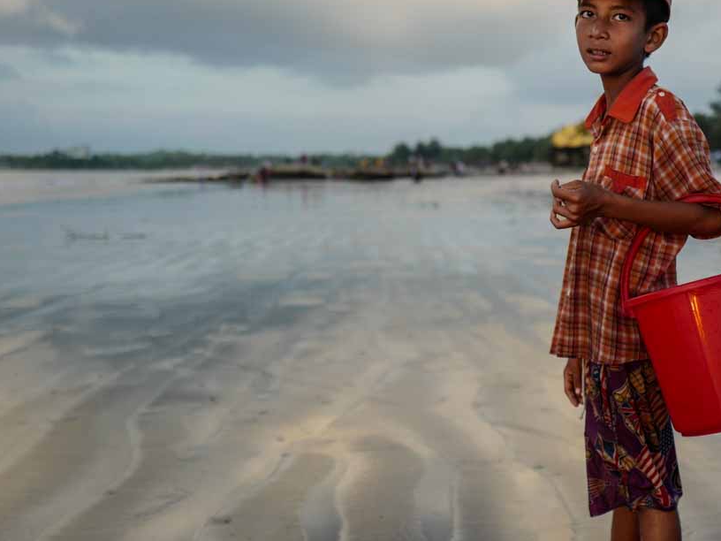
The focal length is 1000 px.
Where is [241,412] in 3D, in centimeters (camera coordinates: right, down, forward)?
(-56, 68, 480)

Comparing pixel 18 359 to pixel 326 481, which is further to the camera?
pixel 18 359

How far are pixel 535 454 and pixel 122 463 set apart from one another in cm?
166

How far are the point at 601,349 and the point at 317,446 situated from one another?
2.09 m

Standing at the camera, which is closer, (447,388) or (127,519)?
(127,519)

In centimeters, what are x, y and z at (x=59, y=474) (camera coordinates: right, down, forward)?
(-115, 79, 395)

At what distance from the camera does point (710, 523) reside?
323 centimetres

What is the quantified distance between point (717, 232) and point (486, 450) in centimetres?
206

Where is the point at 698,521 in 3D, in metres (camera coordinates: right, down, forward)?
(1.15, 0.85, 3.26)

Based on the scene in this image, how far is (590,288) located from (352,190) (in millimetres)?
38561

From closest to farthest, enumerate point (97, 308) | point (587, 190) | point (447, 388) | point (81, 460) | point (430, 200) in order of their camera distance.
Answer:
point (587, 190)
point (81, 460)
point (447, 388)
point (97, 308)
point (430, 200)

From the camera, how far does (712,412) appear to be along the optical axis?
2.17m

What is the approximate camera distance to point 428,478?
3.78 metres

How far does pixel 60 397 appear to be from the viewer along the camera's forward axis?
5.13m

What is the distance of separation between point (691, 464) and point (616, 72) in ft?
6.72

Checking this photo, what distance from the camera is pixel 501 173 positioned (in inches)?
3083

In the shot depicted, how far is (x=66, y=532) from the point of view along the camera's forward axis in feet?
11.0

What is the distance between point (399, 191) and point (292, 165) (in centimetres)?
3737

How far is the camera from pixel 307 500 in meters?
3.59

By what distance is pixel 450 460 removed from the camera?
4.00 metres

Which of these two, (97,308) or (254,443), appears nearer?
(254,443)

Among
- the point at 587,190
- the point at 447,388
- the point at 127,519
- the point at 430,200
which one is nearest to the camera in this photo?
the point at 587,190

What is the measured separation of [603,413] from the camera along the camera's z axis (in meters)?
2.40
